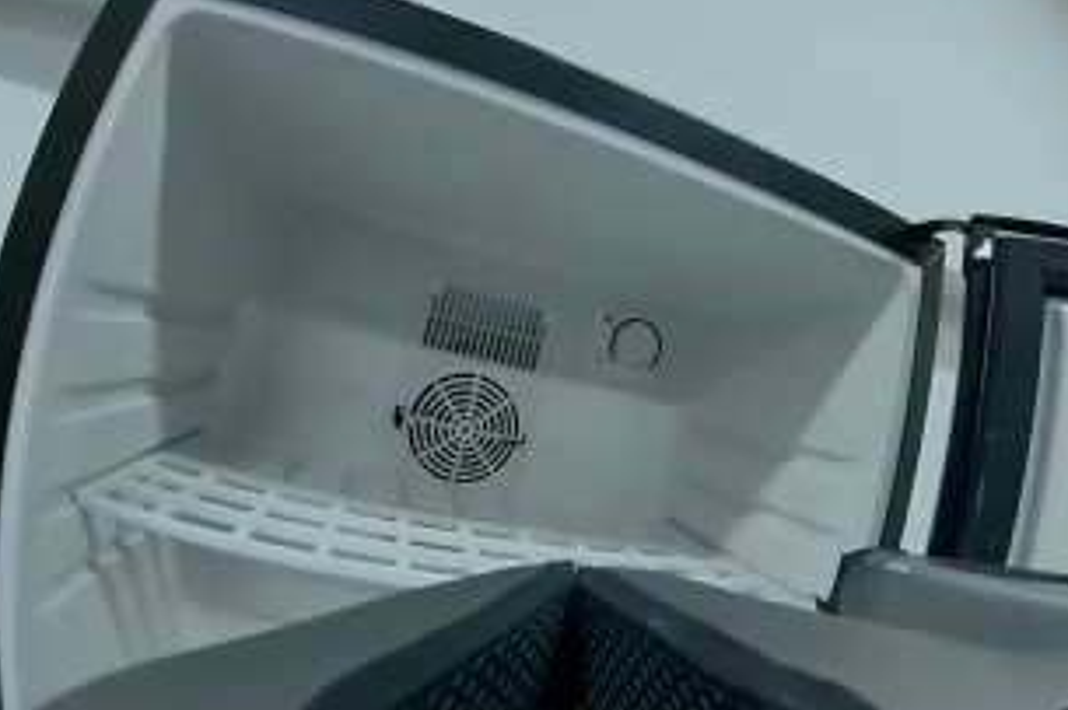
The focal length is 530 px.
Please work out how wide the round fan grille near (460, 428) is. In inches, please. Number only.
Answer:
3.3
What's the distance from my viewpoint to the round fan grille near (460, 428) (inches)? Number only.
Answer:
14.6
